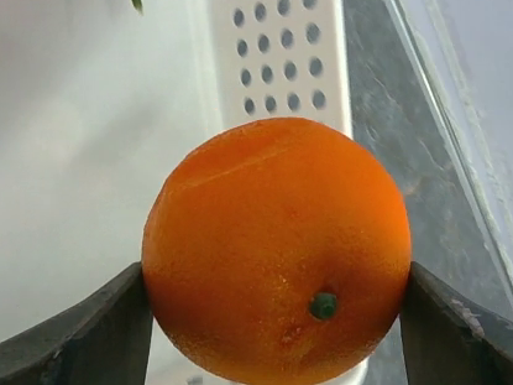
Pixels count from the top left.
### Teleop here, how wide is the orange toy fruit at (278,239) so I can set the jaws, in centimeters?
Just about 6.8 centimeters.

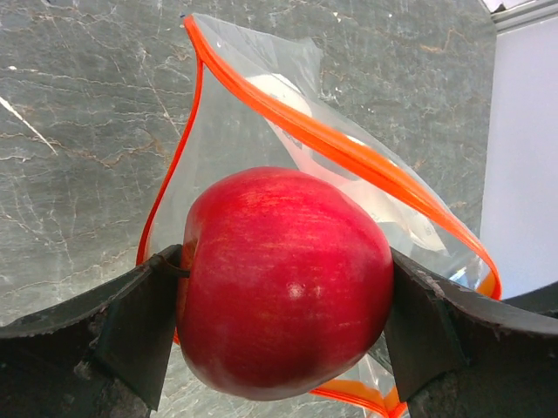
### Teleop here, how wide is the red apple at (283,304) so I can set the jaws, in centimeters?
Just about 6.7 centimeters.

